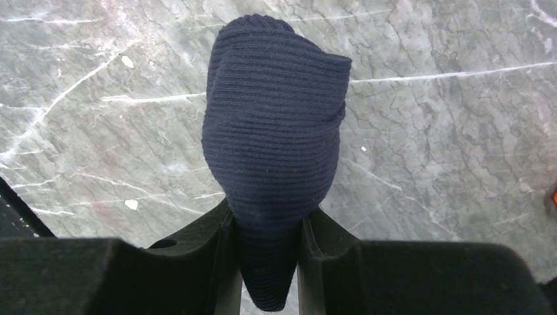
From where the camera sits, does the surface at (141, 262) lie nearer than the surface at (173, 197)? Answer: yes
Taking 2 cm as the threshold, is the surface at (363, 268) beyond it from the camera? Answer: yes
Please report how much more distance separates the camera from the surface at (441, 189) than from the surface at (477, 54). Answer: 3.4 cm
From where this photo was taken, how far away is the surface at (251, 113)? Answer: 8.3 cm
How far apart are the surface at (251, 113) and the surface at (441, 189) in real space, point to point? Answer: 19.6 cm
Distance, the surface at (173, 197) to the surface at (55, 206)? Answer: 9.3 cm
